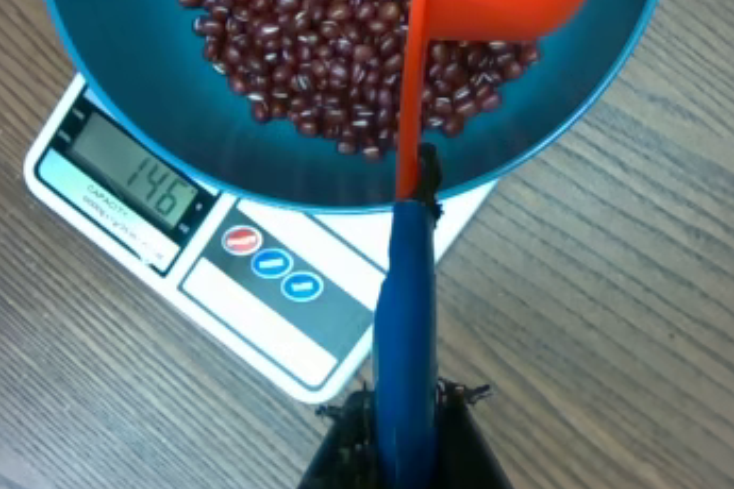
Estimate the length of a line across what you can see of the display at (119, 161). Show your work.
Real size ≈ 4.9 cm
Edge pixels: (82, 133), (183, 210)
Size in pixels = sqrt((183 - 82)^2 + (210 - 133)^2) = 127 px
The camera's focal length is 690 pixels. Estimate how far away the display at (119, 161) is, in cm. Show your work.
Distance from the camera = focal length * real size / size in pixels = 690 * 4.9 / 127 = 26.6 cm
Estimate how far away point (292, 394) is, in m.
0.26
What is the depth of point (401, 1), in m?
0.22
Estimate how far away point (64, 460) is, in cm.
27.9
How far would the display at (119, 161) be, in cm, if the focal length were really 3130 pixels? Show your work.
Distance from the camera = focal length * real size / size in pixels = 3130 * 4.9 / 127 = 120.8 cm
